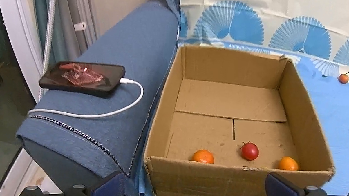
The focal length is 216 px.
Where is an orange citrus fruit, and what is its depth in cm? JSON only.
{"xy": [203, 156], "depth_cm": 36.5}
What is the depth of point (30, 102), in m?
0.918
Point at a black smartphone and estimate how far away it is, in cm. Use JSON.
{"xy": [82, 79], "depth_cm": 32.7}
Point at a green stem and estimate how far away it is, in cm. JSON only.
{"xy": [247, 144], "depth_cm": 39.8}
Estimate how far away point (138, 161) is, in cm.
37.7
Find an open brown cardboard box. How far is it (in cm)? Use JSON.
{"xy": [232, 107], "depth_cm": 50.7}
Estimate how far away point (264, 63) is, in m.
0.514
